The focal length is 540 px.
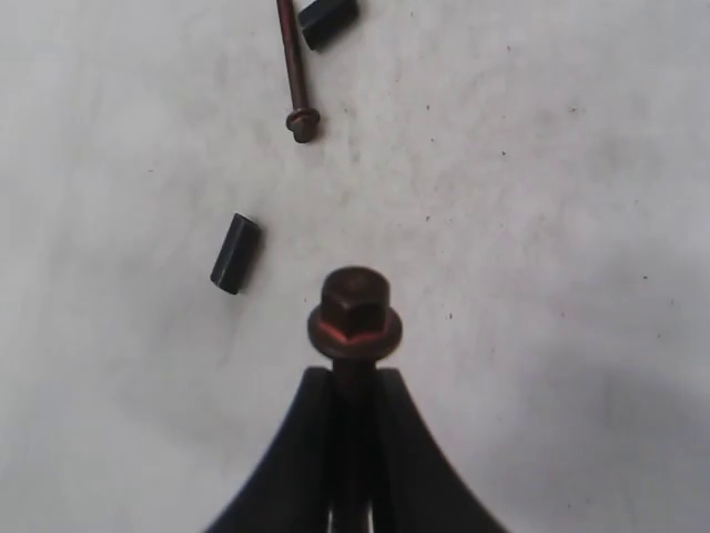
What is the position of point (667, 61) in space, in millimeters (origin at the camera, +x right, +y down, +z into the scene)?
(135, -80, 247)

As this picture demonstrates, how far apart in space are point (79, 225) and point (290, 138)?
143mm

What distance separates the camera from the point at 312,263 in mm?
297

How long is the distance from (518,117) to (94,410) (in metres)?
0.29

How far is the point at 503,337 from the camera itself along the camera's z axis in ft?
0.84

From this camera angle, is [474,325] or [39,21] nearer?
[474,325]

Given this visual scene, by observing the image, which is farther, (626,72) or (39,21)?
(39,21)

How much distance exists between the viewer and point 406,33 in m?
0.29

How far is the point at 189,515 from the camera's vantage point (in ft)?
0.99

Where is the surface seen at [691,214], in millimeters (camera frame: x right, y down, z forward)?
(140, -11, 237)

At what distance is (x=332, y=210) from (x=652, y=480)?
0.632 ft

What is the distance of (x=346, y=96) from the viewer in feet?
0.98

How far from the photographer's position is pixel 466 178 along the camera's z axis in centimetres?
27.6

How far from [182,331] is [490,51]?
0.22 m

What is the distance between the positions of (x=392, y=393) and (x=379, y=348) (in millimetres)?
12

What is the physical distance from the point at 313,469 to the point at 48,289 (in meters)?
0.31

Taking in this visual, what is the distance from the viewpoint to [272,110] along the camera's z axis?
0.31m

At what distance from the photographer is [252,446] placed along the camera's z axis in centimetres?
29.4

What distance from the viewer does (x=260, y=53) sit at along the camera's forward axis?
0.32 meters

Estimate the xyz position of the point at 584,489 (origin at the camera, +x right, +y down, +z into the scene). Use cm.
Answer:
(9.7, 10.9, 24.4)
